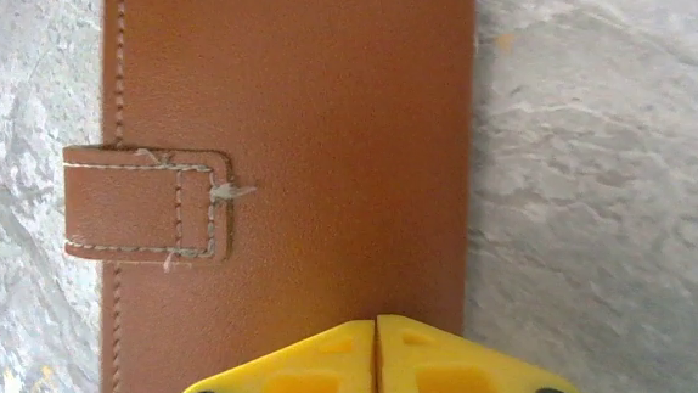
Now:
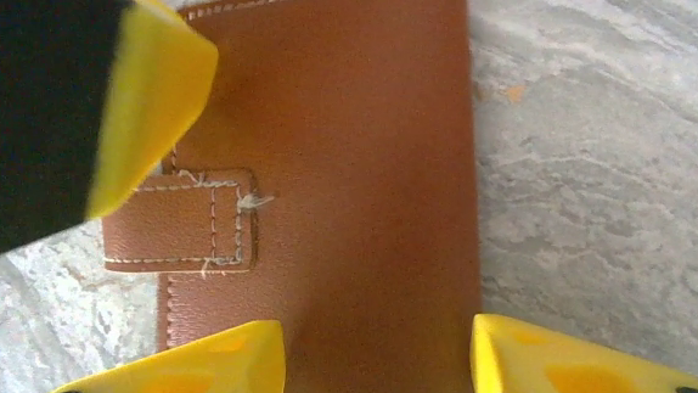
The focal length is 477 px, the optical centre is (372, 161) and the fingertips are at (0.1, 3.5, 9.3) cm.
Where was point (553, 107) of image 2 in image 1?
[544, 55]
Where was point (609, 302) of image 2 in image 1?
[599, 254]
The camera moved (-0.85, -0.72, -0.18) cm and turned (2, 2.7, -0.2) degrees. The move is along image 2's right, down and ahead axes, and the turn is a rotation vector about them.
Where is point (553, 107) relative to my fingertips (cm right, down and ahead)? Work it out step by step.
Match in image 1: (544, 55)
Lens distortion: small
Corrected for the turn = (544, 55) rotated by (-2, -2.7, 0.2) degrees = (518, 74)
Parallax in x = 518 - 553 = -35 px
Pixels from centre = 518 - 372 = 146 px
Depth = (focal length · move right - pixels from centre · move ahead) / parallax = (477 · (-0.85) - 146 · (-0.18)) / (-35) = (-405.45 - (-26.28)) / (-35) = -379.17 / (-35) = 10.8 cm
Right of the camera = (x - centre x) · depth / focal length = (553 - 372) · 10.8 / 477 = 4.1 cm
Down from the camera = (y - centre y) · depth / focal length = (107 - 161) · 10.8 / 477 = -1.2 cm
From the fingertips = (right, down, depth) - fingertips = (4.1, -1.2, 10.8) - (0.1, 3.5, 9.3) = (4.0, -4.7, 1.5) cm
Between the fingers? no
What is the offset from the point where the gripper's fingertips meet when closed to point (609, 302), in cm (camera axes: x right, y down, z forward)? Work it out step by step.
Match in image 1: (599, 254)
Lens distortion: small
Corrected for the turn = (599, 254) rotated by (-2, -2.7, 0.2) degrees = (573, 270)
Parallax in x = 573 - 609 = -36 px
Pixels from centre = 573 - 372 = 201 px
Depth = (focal length · move right - pixels from centre · move ahead) / parallax = (477 · (-0.85) - 201 · (-0.18)) / (-36) = (-405.45 - (-36.18)) / (-36) = -369.27 / (-36) = 10.3 cm
Right of the camera = (x - centre x) · depth / focal length = (609 - 372) · 10.3 / 477 = 5.1 cm
Down from the camera = (y - centre y) · depth / focal length = (302 - 161) · 10.3 / 477 = 3.0 cm
From the fingertips = (right, down, depth) - fingertips = (5.1, 3.0, 10.3) - (0.1, 3.5, 9.3) = (5.0, -0.5, 1.0) cm
Between the fingers? no
